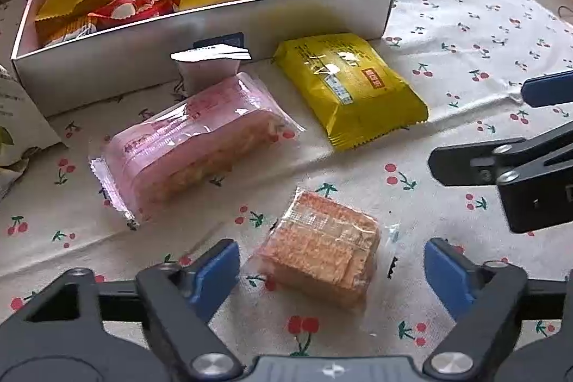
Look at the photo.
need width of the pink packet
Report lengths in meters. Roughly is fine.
The real-world width of the pink packet is close to 0.04 m.
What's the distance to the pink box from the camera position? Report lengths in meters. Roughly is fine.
The depth of the pink box is 0.21 m.
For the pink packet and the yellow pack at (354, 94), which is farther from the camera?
When the pink packet and the yellow pack at (354, 94) are compared by camera distance, the farther is the yellow pack.
